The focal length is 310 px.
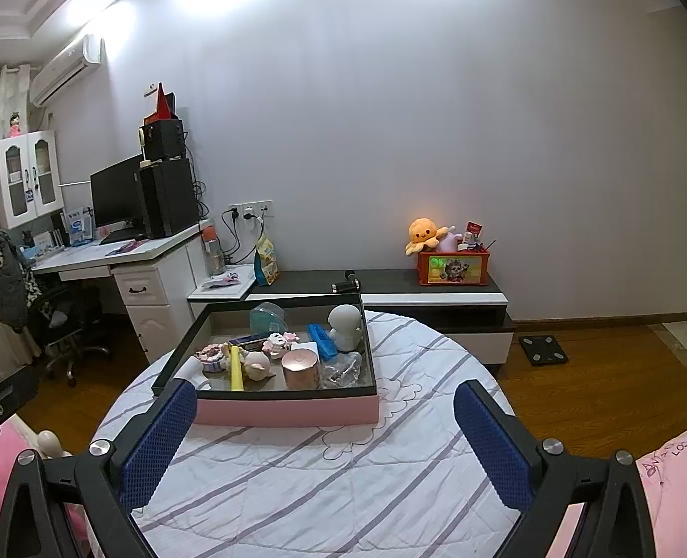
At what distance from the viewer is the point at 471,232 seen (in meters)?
1.43

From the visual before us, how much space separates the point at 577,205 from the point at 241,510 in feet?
6.21

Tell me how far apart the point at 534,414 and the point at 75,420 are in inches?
88.41

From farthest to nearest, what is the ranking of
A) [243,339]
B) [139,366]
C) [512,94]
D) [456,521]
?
[139,366]
[512,94]
[243,339]
[456,521]

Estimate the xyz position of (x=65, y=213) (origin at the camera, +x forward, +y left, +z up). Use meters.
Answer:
(1.652, 2.170, 0.564)

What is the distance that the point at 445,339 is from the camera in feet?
1.54

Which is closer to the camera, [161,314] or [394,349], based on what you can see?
[394,349]

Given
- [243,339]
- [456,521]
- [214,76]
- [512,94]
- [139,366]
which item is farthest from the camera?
[139,366]

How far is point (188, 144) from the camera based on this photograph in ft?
4.67

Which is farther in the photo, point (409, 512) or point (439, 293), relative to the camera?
point (439, 293)

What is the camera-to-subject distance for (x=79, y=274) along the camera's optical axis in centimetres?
118.1

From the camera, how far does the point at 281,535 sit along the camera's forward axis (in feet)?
0.66

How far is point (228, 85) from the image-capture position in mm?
1287

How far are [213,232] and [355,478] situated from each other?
148.3cm

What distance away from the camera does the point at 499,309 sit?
1.21 m

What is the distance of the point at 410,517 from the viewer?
212mm

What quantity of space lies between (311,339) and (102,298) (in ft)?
7.69

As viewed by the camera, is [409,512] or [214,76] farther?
[214,76]

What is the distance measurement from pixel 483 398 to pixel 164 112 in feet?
5.39

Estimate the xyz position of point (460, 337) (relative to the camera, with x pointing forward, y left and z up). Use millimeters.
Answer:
(1255, -512, -247)

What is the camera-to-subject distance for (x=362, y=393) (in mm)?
315

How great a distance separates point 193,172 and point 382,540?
1.74m

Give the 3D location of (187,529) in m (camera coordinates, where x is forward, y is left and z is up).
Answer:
(0.190, 0.144, -0.237)
